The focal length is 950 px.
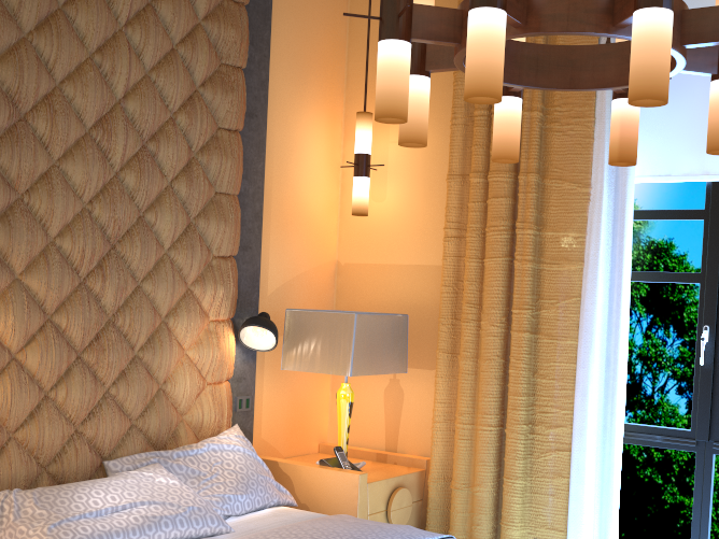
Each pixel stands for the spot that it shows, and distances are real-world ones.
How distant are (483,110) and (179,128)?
4.72 feet

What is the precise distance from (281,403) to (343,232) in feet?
3.36

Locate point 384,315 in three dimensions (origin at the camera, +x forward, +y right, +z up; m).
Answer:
(4.61, 0.12, -0.22)

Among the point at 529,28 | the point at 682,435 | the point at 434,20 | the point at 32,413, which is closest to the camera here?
the point at 529,28

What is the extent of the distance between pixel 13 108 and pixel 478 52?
6.74 feet

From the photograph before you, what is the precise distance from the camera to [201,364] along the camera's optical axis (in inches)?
172

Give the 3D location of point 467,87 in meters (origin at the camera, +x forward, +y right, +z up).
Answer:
(2.18, 0.24, 0.41)

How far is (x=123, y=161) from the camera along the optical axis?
3.97 meters

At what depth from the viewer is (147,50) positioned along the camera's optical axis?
4066 mm

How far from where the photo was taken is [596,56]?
2.85 meters

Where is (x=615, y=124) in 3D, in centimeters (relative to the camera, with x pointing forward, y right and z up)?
(296, 79, 45)

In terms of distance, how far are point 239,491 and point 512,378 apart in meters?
1.37

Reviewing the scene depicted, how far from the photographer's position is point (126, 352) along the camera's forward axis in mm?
3973

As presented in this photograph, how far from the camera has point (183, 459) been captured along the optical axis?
406 centimetres

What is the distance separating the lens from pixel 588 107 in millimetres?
4390

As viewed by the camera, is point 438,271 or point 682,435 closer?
point 682,435

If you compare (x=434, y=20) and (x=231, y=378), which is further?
(x=231, y=378)

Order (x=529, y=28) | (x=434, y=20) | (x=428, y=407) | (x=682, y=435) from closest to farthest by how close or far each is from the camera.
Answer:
1. (x=529, y=28)
2. (x=434, y=20)
3. (x=682, y=435)
4. (x=428, y=407)

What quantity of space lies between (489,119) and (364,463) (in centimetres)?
179

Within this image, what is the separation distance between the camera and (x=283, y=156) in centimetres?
494

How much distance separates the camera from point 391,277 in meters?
5.13

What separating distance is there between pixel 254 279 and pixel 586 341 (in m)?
1.62

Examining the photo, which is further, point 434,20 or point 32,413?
point 32,413
